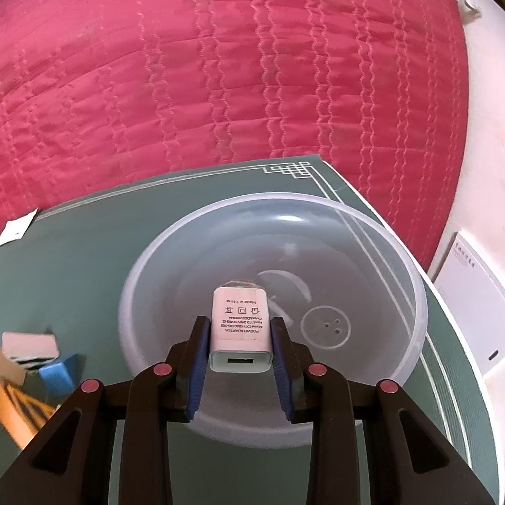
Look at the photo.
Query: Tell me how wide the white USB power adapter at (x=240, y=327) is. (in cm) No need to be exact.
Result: 3 centimeters or so.
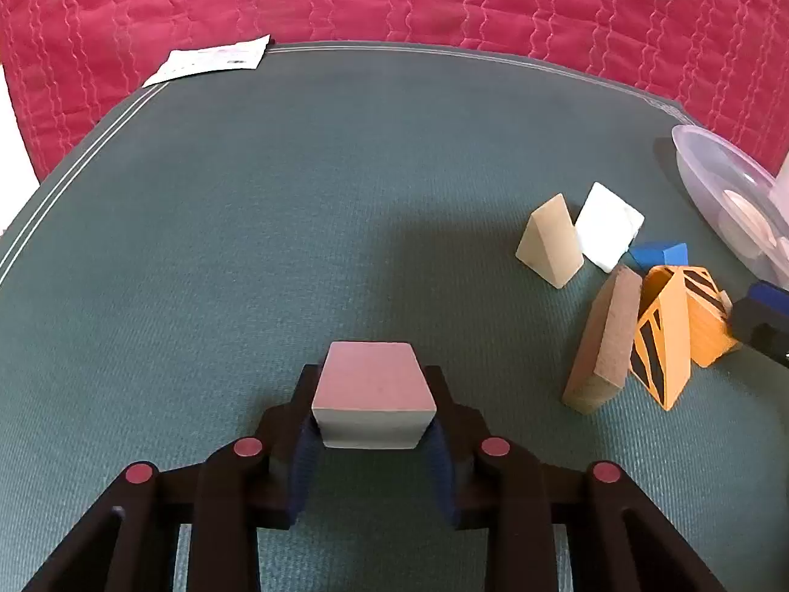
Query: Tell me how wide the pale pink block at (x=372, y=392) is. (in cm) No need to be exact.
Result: 3 centimeters or so.
